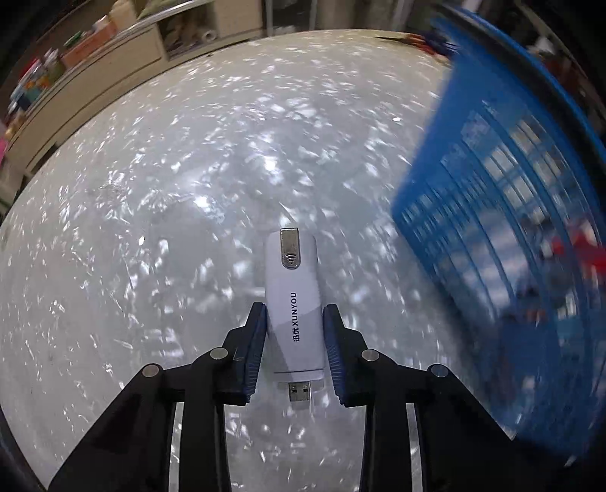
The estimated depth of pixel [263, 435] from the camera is 11.1 centimetres.
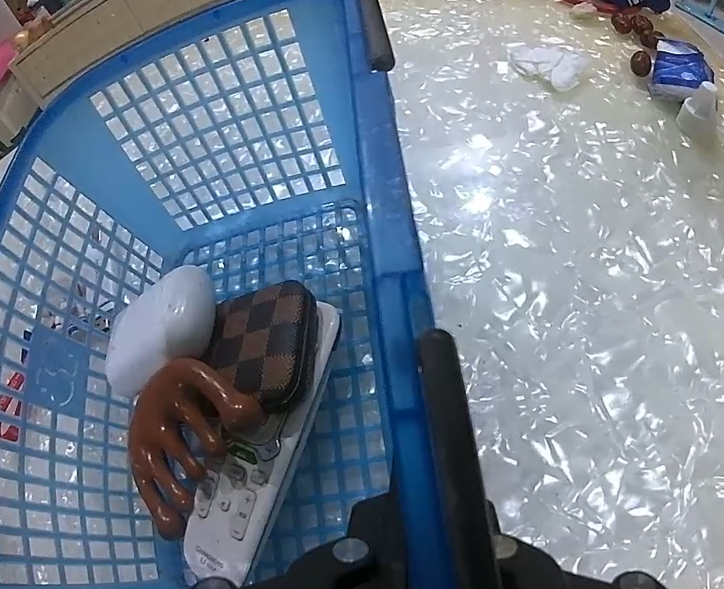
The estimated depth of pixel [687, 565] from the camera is 13.6 centimetres.
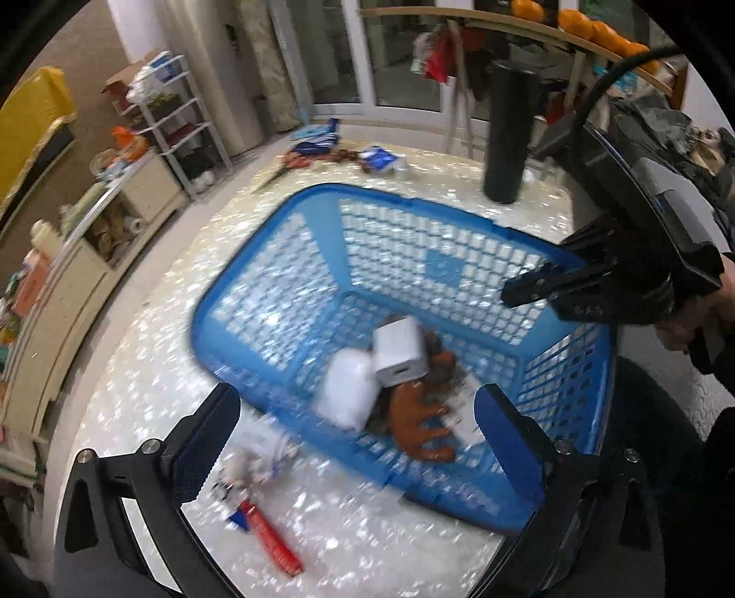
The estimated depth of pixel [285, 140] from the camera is 168.9 centimetres.
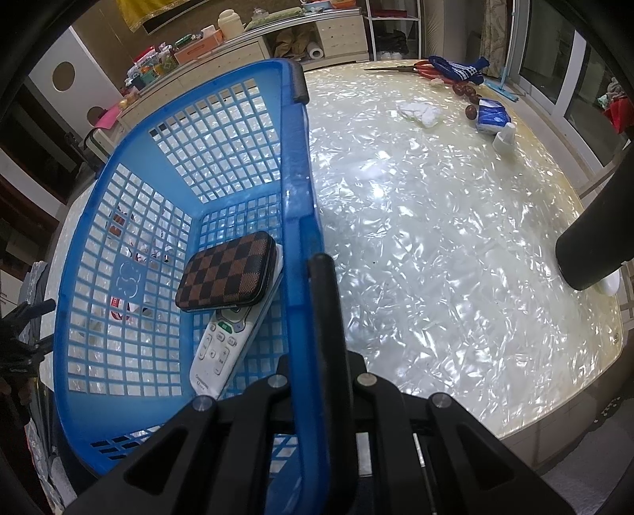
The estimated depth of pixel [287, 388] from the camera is 7.1 centimetres.
